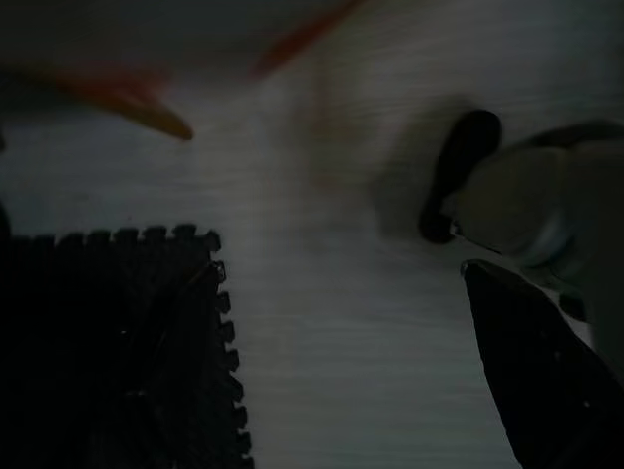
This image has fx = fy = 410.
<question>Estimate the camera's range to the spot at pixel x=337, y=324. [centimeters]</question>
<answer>about 67.1 cm</answer>
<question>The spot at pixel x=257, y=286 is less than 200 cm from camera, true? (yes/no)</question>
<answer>yes</answer>
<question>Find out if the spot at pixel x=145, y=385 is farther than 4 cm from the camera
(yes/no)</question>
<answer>yes</answer>
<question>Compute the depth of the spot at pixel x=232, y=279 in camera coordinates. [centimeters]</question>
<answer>about 70.8 cm</answer>
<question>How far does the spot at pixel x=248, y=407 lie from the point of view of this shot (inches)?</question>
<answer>about 29.7 in</answer>
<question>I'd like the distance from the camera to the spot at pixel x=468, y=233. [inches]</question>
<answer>about 13.0 in</answer>
